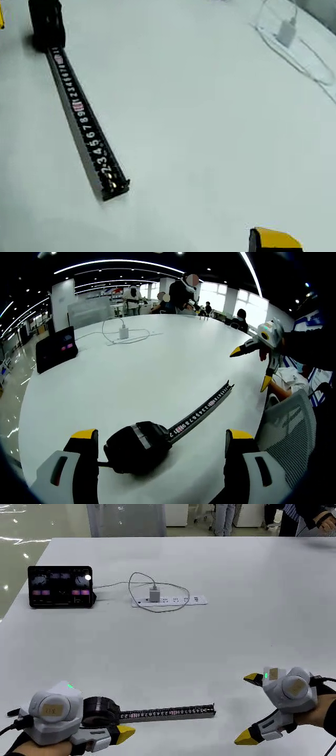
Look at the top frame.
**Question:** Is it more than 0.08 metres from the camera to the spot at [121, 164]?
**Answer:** Yep

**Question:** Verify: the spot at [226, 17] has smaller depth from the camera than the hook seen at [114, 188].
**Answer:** Nope

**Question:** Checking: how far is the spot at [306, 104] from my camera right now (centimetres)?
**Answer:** 32.1 centimetres

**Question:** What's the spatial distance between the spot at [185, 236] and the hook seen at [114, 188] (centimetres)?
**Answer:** 7.5 centimetres

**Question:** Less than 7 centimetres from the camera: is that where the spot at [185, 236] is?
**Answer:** Nope

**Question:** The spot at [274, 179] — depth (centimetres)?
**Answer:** 22.7 centimetres

